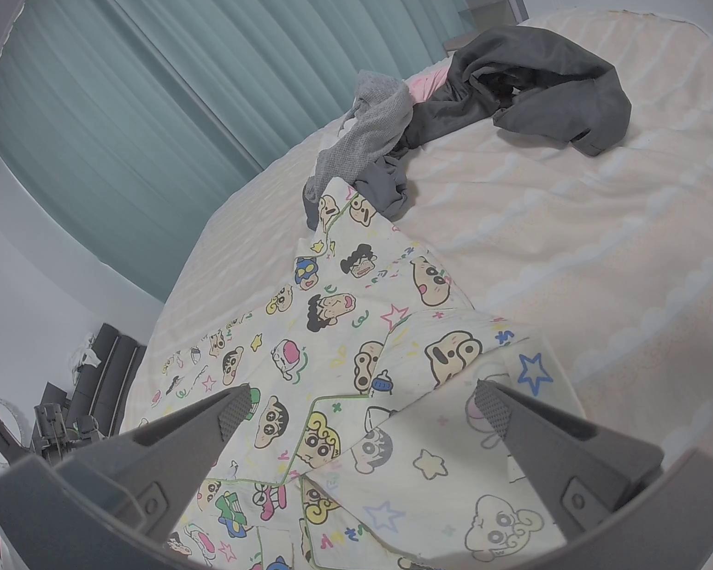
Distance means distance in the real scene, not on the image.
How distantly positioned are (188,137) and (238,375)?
1.494 m

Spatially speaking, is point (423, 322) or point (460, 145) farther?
point (460, 145)

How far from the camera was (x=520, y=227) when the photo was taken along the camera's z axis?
0.181 metres

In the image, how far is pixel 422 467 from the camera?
0.126m

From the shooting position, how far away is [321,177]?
1.093ft

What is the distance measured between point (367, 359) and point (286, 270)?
8.50 inches

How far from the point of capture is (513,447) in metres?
0.065

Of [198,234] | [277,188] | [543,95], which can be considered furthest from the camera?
[198,234]

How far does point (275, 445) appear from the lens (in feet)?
0.616

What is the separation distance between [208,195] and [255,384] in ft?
5.134

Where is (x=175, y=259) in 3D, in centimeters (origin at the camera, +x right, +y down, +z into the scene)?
(-148.1, -19.2, 165.3)

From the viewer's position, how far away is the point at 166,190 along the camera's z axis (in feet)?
4.097

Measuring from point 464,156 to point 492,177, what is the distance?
0.232 feet

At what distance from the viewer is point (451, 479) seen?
113 mm

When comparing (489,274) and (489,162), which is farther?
(489,162)

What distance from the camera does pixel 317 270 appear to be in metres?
0.301

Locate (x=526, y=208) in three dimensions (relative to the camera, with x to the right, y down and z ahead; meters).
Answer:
(0.158, -0.070, 0.186)

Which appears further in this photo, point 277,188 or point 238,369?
point 277,188

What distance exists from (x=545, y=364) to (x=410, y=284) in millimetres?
120

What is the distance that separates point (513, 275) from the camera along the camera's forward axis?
16.6cm

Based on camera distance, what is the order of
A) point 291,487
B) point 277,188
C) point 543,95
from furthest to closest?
point 277,188 → point 543,95 → point 291,487

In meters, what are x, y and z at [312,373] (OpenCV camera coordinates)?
(-0.042, 0.085, 0.220)

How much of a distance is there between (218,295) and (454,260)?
1.508 ft
